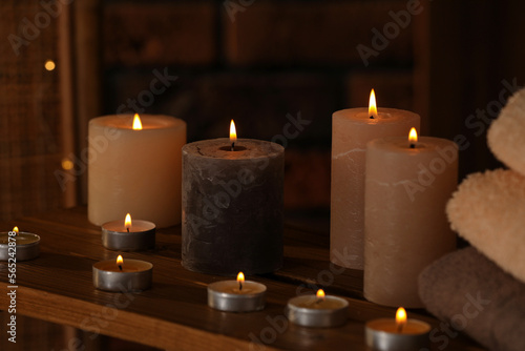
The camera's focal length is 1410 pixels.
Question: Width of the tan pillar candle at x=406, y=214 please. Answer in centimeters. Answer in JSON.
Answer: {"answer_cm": 5.1}

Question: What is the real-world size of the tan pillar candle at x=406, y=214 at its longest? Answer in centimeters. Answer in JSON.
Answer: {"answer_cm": 10.7}

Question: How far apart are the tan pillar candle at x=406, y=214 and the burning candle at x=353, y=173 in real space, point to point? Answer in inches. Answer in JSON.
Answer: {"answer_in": 3.3}

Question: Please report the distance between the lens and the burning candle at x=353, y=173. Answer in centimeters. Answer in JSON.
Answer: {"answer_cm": 95.3}

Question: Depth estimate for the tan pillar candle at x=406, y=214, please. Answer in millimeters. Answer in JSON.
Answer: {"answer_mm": 878}

